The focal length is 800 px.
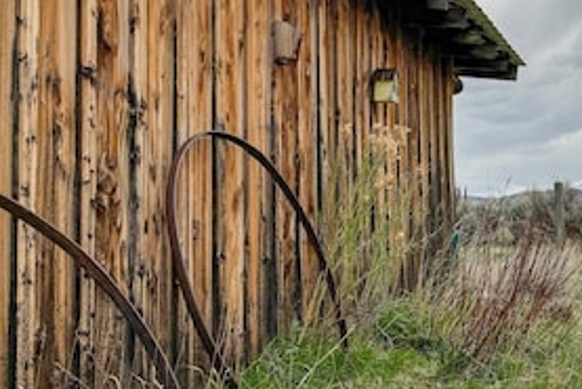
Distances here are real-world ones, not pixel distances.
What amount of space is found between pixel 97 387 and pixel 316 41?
8.56ft

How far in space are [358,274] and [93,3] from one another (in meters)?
2.23

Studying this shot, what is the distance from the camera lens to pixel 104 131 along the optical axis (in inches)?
108

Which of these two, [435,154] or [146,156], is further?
[435,154]

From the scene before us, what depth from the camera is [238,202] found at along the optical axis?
3708 millimetres

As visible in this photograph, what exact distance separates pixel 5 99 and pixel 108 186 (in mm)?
549

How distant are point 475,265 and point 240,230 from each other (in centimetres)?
202

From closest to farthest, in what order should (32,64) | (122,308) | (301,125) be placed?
1. (122,308)
2. (32,64)
3. (301,125)

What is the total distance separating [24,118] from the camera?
93.5 inches

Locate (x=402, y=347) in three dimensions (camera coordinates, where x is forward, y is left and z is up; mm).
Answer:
(4242, -592, -804)

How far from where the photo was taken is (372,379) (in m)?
3.55

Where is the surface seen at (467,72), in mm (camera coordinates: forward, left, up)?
(8619, -1945, 1346)

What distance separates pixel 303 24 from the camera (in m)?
4.46

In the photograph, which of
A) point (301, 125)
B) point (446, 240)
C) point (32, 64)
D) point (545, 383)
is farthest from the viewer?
point (446, 240)

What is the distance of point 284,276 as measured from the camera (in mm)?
4150

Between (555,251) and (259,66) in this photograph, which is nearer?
(259,66)

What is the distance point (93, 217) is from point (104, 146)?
243mm

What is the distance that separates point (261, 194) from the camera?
3.95 m

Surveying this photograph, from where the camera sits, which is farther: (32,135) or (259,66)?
(259,66)

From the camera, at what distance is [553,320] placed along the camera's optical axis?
4477 millimetres

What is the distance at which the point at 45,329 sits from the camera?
2.45 meters

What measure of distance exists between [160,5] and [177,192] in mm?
730

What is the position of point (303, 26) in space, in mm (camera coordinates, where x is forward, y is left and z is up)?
(4459, -73, 951)
